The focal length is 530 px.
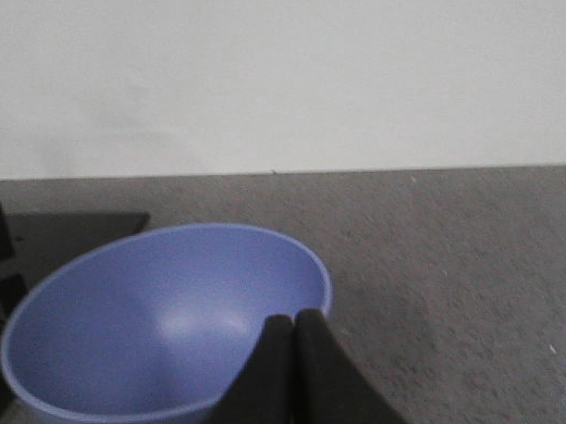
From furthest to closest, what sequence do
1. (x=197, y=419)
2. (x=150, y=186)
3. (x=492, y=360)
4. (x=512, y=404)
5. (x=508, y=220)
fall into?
(x=150, y=186)
(x=508, y=220)
(x=492, y=360)
(x=512, y=404)
(x=197, y=419)

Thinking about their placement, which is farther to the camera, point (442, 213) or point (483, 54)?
point (483, 54)

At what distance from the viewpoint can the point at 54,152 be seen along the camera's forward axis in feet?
1.968

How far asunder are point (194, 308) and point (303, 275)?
8.3 centimetres

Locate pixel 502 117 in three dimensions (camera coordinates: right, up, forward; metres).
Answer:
(0.219, 0.094, 0.529)

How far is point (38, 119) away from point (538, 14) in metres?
0.510

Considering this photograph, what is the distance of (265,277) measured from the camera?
0.318 metres

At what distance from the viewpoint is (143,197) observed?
21.45 inches

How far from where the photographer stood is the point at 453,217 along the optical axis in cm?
46.2

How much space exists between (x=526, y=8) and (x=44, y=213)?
1.584ft

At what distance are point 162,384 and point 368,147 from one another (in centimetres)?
34.7

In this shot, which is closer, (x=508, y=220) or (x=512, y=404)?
(x=512, y=404)

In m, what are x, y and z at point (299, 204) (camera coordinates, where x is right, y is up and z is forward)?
(0.016, 0.007, 0.505)

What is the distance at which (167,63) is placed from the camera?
21.22 inches

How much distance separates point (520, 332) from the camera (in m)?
0.326

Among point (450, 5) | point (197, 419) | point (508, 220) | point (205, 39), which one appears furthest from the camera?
point (205, 39)

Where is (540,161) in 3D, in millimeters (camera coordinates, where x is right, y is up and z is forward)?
(266, 52, 548)

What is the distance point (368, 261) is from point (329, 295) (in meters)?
0.168

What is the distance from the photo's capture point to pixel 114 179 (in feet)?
1.942

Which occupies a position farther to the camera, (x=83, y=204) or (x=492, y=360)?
(x=83, y=204)

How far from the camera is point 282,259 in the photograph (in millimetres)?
306

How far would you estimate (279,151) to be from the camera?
573 millimetres

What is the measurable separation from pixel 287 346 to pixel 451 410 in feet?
0.706
